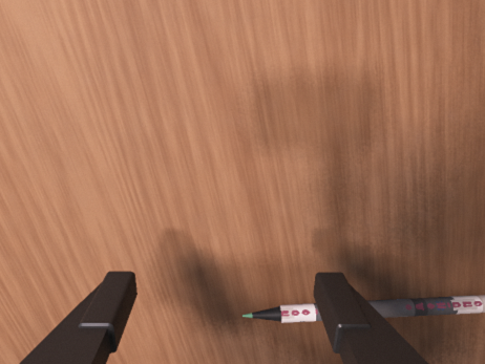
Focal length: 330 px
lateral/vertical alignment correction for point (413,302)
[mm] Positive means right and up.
(+96, -46)
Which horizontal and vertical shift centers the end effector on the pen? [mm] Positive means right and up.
(+83, -48)
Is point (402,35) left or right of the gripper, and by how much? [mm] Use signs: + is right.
+70
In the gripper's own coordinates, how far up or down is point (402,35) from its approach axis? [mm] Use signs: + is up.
+81
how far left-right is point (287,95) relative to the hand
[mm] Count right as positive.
+26
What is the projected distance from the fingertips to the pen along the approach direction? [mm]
42
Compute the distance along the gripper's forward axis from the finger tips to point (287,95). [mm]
48
